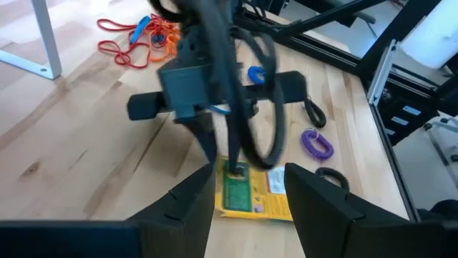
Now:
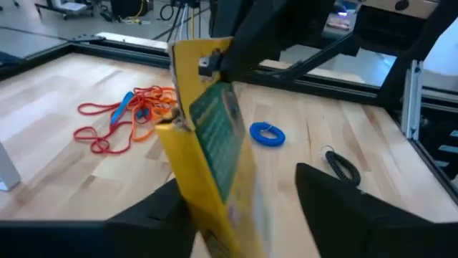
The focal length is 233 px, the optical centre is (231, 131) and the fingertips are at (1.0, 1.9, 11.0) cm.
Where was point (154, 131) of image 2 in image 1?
[167, 56]
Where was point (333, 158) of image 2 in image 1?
[309, 105]
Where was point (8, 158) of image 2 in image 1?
[55, 47]
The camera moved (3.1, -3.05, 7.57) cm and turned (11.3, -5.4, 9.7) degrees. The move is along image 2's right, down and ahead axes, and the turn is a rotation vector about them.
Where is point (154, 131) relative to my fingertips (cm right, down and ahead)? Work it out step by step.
In image 1: (167, 56)
Lens distortion: small
Without the rotation = (167, 56) rotated by (-11.3, 5.4, -9.7) degrees = (185, 114)
Disparity in x = 185 - 154 = 31 px
Pixels from centre = 185 - 231 = -46 px
Depth = (focal length * move right - pixels from centre * move ahead) / disparity = (233 * 3.1 - (-46) * 7.57) / 31 = (722.3 - (-348.22)) / 31 = 1070.52 / 31 = 34.5 cm
Right of the camera = (x - centre x) * depth / focal length = (154 - 231) * 34.5 / 233 = -11.4 cm
Down from the camera = (y - centre y) * depth / focal length = (131 - 131) * 34.5 / 233 = 0.0 cm
From the fingertips = (right, down, depth) - fingertips = (-11.4, 0.0, 34.5) - (1.0, 1.9, 11.0) = (-12.4, -1.9, 23.5) cm
Is that point where the fingertips would close? no
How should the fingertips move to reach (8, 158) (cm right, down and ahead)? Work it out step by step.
In image 1: (55, 47)
Lens distortion: small
Without the rotation = (55, 47) rotated by (-11.3, 5.4, -9.7) degrees = (86, 125)
Disparity in x = 86 - 8 = 78 px
Pixels from centre = 86 - 231 = -145 px
Depth = (focal length * move right - pixels from centre * move ahead) / disparity = (233 * 3.1 - (-145) * 7.57) / 78 = (722.3 - (-1097.65)) / 78 = 1819.95 / 78 = 23.3 cm
Right of the camera ~ -22.6 cm
Down from the camera ~ 2.7 cm
From the fingertips = (right, down, depth) - fingertips = (-22.6, 2.7, 23.3) - (1.0, 1.9, 11.0) = (-23.6, 0.8, 12.3) cm
Is that point where the fingertips would close? no
